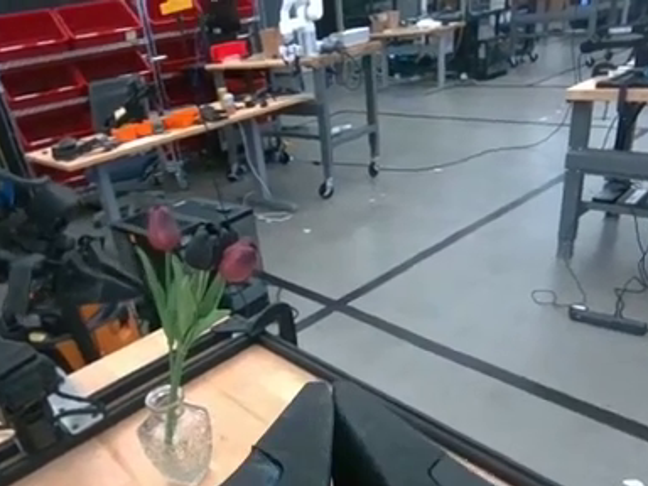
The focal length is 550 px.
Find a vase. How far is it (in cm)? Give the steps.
Location: (174, 429)
Opposite edges: (165, 477), (185, 404)
Size in the image = sqrt((185 - 165)^2 + (477 - 404)^2) = 76 px
True size ≈ 9.7 cm
Depth = focal length * true size / size in the image = 550 * 9.7 / 76 = 70.2 cm
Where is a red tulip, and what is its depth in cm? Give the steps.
Location: (238, 264)
Opposite edges: (224, 278), (256, 245)
Size in the image = sqrt((256 - 224)^2 + (278 - 245)^2) = 46 px
True size ≈ 4.5 cm
Depth = focal length * true size / size in the image = 550 * 4.5 / 46 = 53.8 cm
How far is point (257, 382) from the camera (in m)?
0.848
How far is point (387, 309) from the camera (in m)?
2.625
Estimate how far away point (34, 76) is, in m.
4.104
